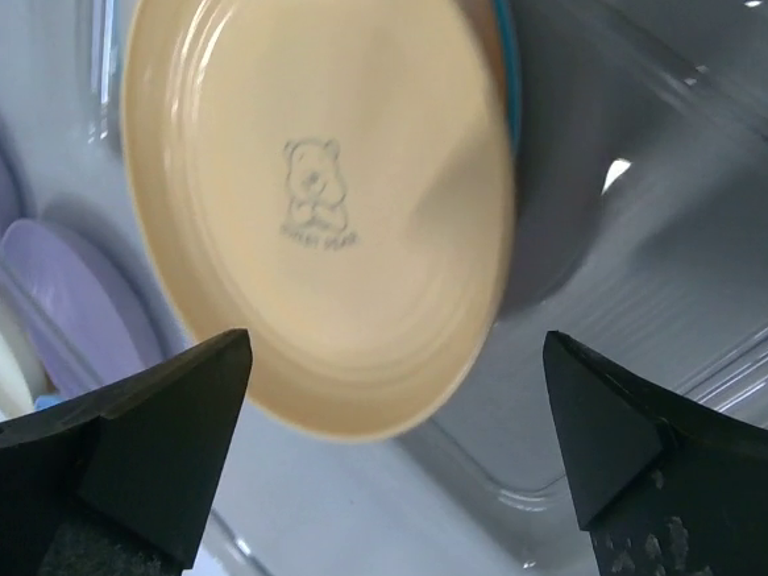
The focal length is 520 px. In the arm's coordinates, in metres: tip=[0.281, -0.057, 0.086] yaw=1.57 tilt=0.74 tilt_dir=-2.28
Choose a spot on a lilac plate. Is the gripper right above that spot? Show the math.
Lilac plate: at (74, 282)
Going straight down, the gripper lands at: (505, 264)
Error right in the picture ≈ -0.372 m
Error up in the picture ≈ -0.098 m
Picture right, in the arm's axes = (cos(yaw), sin(yaw)) = (cos(1.57), sin(1.57)) = (0.001, 1.000)
Picture up, in the arm's axes = (-sin(yaw), cos(yaw)) = (-1.000, 0.001)
Move = error right * picture right + error up * picture up = -0.372 * (0.001, 1.000) + (-0.098) * (-1.000, 0.001) = (0.098, -0.372) m
Target = tip + move = (0.281, -0.057) + (0.098, -0.372) = (0.379, -0.429) m
Length of the move = sqrt(0.098^2 + (-0.372)^2) = 0.385 m
Lined up (within 0.02 m)? 0.385 >= 0.02, so no
